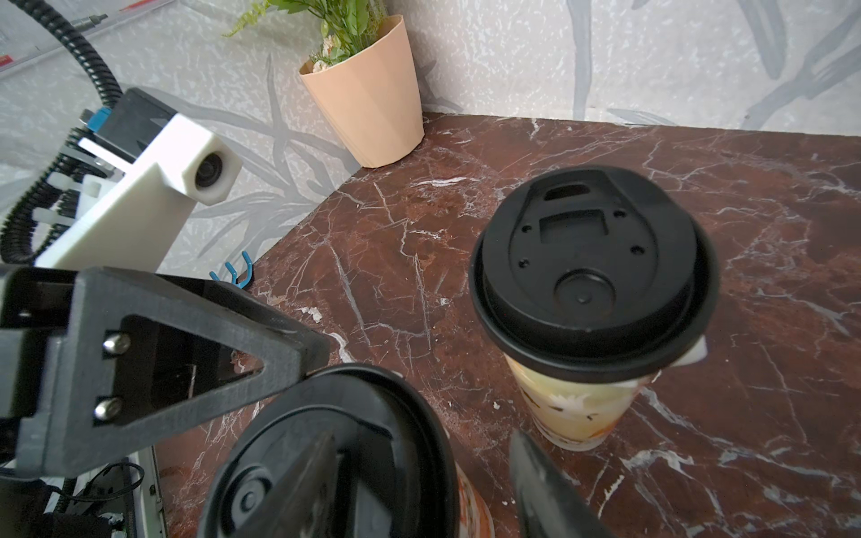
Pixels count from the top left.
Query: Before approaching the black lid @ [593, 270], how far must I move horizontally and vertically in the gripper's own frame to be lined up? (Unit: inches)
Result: 2.4 to the right; 1.6 up
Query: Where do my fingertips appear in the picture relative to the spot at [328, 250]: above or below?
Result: below
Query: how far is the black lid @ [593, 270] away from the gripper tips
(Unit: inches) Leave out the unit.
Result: 3.2
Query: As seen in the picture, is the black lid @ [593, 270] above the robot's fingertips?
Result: yes
